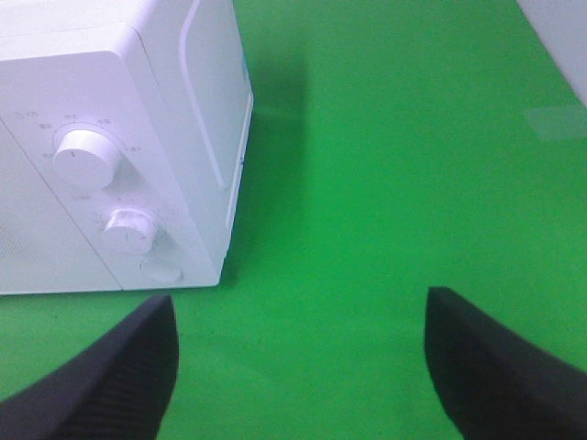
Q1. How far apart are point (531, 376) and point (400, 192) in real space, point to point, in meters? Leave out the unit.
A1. 0.428

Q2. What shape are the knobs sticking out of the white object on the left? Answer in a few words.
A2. round, like short cylinders

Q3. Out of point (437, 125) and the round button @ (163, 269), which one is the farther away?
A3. point (437, 125)

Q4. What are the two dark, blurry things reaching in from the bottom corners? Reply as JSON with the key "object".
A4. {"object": "gripper fingers"}

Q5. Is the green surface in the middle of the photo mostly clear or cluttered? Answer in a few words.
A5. mostly clear

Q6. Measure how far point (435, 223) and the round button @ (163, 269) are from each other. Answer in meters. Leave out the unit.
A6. 0.268

